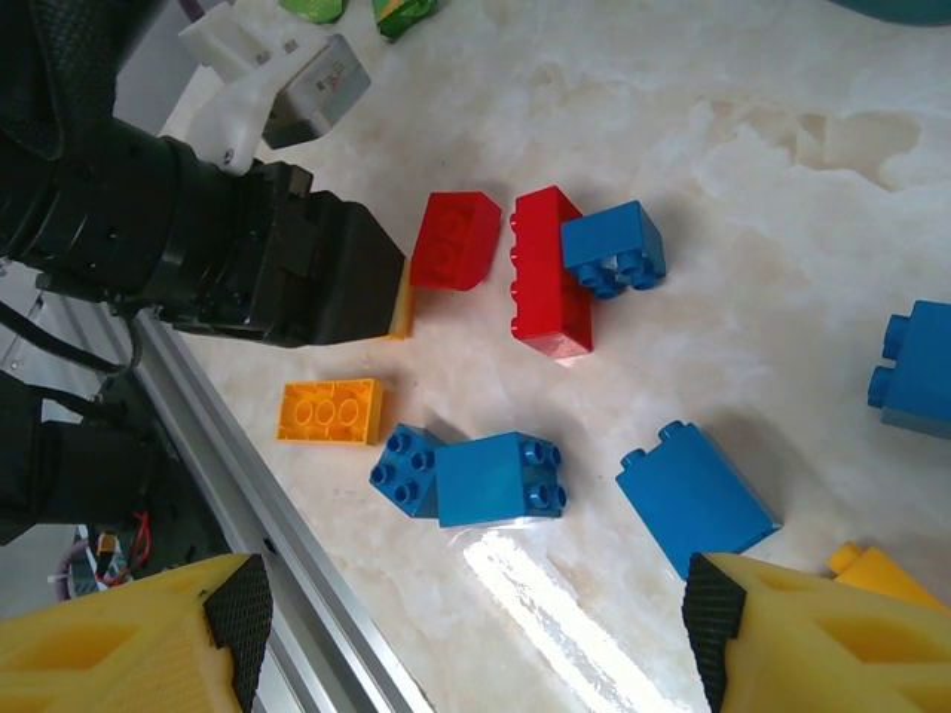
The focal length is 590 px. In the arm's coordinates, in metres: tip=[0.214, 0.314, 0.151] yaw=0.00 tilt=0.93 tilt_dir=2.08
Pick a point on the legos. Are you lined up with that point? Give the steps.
Legos: pixel (552, 272)
Going straight down, the gripper lands at: (670, 571)
Error right in the picture ≈ -0.032 m
Error up in the picture ≈ 0.110 m
Picture right, in the arm's axes = (cos(yaw), sin(yaw)) = (cos(0.00), sin(0.00)) = (1.000, 0.000)
Picture up, in the arm's axes = (-sin(yaw), cos(yaw)) = (0.000, 1.000)
Move = error right × picture right + error up × picture up = -0.032 × (1.000, 0.000) + 0.110 × (0.000, 1.000) = (-0.032, 0.110) m
New position = tip + move = (0.214, 0.314) + (-0.032, 0.110) = (0.182, 0.424) m
Distance to move = √((-0.032)² + 0.110²) = 0.115 m
Lined up (within 0.02 m)? 0.115 ≥ 0.02, so no
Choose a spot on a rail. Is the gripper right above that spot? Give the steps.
Rail: pixel (283, 520)
Going straight down, the gripper lands at: (670, 571)
Error right in the picture ≈ -0.221 m
Error up in the picture ≈ 0.026 m
Picture right, in the arm's axes = (cos(yaw), sin(yaw)) = (cos(0.00), sin(0.00)) = (1.000, 0.000)
Picture up, in the arm's axes = (-sin(yaw), cos(yaw)) = (0.000, 1.000)
Move = error right × picture right + error up × picture up = -0.221 × (1.000, 0.000) + 0.026 × (0.000, 1.000) = (-0.221, 0.026) m
New position = tip + move = (0.214, 0.314) + (-0.221, 0.026) = (-0.007, 0.340) m
Distance to move = √((-0.221)² + 0.026²) = 0.223 m
Lined up (within 0.02 m)? 0.223 ≥ 0.02, so no
